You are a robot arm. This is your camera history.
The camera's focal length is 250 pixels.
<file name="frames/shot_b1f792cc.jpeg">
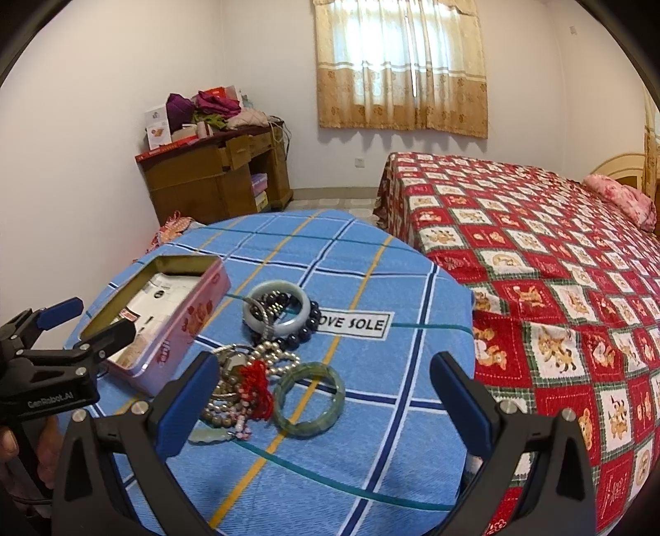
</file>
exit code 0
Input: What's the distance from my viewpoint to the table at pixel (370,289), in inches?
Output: Maybe 11.3 in.
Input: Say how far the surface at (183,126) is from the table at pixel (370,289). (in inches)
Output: Estimated: 60.6 in.
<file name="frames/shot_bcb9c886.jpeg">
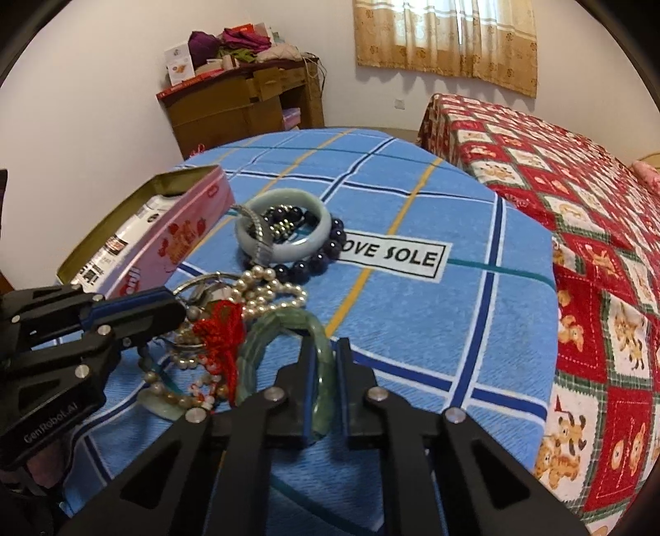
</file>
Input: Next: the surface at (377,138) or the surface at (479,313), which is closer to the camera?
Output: The surface at (479,313), I think.
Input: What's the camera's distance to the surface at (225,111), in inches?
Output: 38.6 in.
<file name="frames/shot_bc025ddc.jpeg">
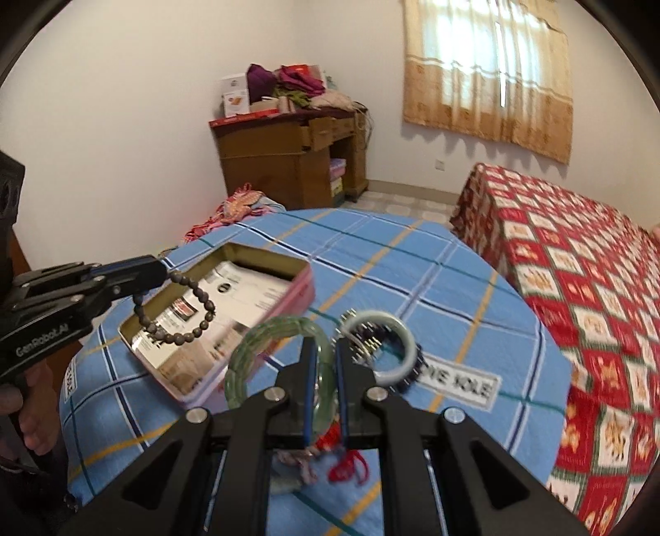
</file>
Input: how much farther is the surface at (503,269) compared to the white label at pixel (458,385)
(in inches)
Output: 9.1 in more distance.
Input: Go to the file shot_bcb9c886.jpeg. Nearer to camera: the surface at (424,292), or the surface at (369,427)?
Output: The surface at (369,427) is closer.
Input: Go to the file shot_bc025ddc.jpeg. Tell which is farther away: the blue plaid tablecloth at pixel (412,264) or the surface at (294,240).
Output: The surface at (294,240) is further away.
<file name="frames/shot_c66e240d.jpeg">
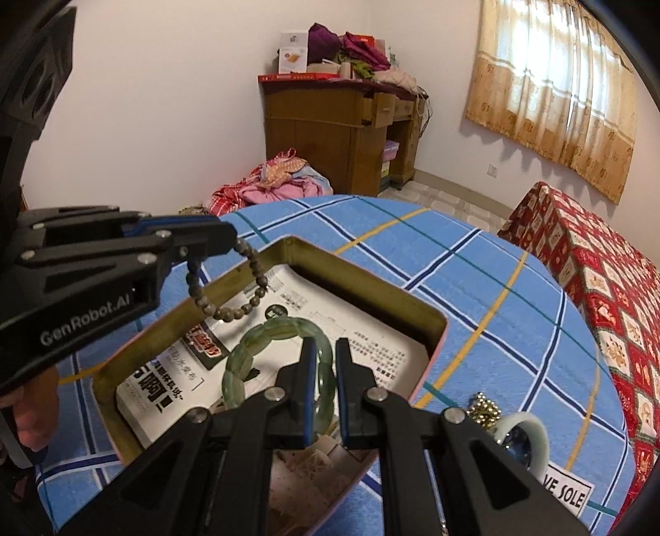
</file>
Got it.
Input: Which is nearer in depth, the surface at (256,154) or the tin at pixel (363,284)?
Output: The tin at pixel (363,284), it seems.
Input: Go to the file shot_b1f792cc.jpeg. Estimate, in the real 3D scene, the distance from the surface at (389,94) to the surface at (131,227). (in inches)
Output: Just about 81.3 in.
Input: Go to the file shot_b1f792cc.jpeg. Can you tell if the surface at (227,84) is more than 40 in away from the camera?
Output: Yes.
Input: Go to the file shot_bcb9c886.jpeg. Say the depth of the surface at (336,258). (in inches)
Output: Its depth is about 7.1 in.
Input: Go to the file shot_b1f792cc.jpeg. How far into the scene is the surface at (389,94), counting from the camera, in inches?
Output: The depth is 61.8 in.
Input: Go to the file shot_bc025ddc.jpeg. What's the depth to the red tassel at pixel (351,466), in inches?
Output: It's roughly 5.7 in from the lens.
